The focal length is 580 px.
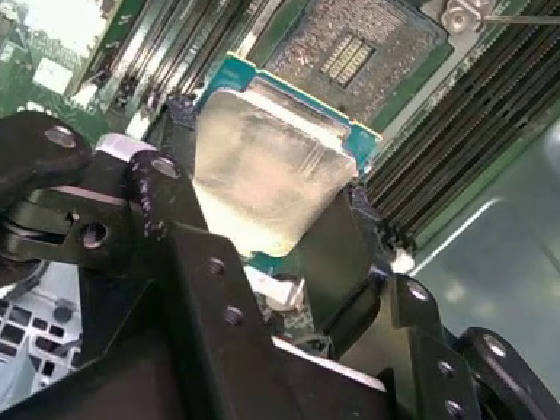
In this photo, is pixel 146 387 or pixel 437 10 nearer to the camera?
pixel 146 387

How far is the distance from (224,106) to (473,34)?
13.0 cm

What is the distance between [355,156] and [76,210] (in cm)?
7.5

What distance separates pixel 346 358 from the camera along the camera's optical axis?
0.118m

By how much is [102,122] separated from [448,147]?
146 millimetres

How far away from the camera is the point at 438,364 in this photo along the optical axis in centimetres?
9.8

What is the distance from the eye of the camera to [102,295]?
10.4 centimetres

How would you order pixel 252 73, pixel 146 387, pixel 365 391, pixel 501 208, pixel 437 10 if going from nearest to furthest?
pixel 146 387 → pixel 365 391 → pixel 252 73 → pixel 437 10 → pixel 501 208

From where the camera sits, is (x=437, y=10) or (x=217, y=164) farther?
(x=437, y=10)

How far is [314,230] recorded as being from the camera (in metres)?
0.157

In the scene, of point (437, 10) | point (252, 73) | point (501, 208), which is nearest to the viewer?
point (252, 73)

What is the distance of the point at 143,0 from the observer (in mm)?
200

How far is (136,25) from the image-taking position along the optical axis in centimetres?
21.0

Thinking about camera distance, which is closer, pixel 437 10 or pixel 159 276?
pixel 159 276

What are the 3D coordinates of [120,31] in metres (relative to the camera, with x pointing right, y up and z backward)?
(-0.057, 0.063, -0.199)

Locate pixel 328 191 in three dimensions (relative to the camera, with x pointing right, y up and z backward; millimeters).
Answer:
(12, 5, -153)

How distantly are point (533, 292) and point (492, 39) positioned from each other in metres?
0.097

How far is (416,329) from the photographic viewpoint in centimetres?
10.4

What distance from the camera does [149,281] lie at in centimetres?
8.9

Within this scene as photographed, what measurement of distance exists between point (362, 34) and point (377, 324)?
138 millimetres

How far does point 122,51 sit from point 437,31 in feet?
0.389

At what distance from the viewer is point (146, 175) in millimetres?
106

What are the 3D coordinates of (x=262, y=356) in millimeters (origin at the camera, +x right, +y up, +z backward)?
(-2, -19, -75)
